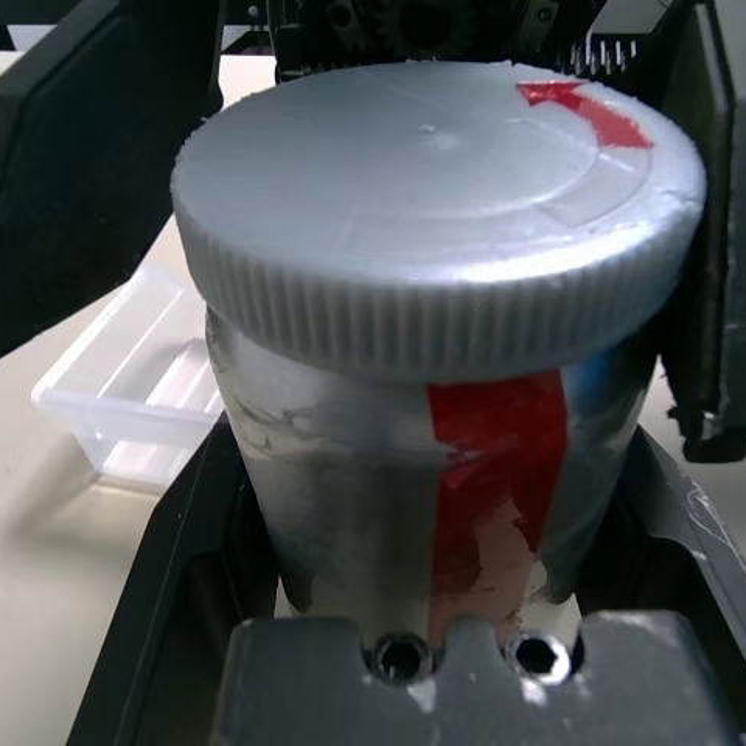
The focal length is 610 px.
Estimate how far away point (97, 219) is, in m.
0.087
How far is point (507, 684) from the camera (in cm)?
6.1
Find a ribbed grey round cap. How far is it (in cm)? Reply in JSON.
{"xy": [418, 221], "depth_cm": 5.9}
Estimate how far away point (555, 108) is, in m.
0.075
